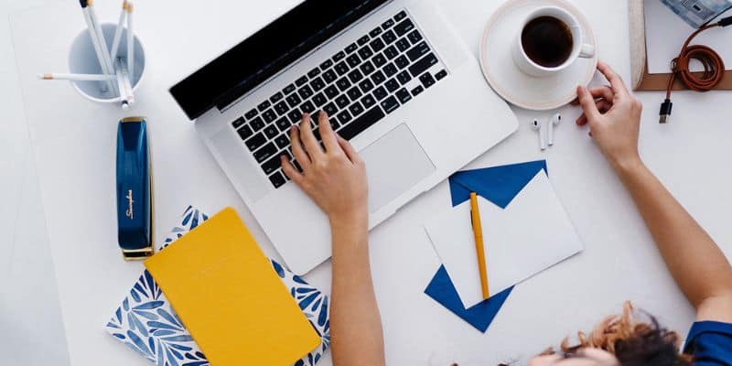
Q1. Quick one: is the white note card under 8 inches wide?
[A] Yes [B] No
A1. A

Q2. Check the length of the white note card.
[A] 3.2 inches [B] 15.0 inches [C] 6.9 inches
A2. C

Q3. narrower than 1.1 inches, the blue stapler?
[A] Yes [B] No
A3. B

Q4. If I'm looking through this camera, how far away is the laptop keyboard?
[A] 153.4 inches [B] 39.0 inches [C] 77.4 inches [D] 19.7 inches
A4. B

Q5. is the yellow pencil at [479, 243] over 0.8 inches wide
[A] No [B] Yes
A5. A

Q6. What's the grasp width for the white coffee cup at [575, 43]?
[A] 3.2 inches [B] 1.8 inches
A6. A

Q7. From the image, estimate how long the laptop keyboard really is.
[A] 21.8 inches [B] 10.6 inches
A7. B

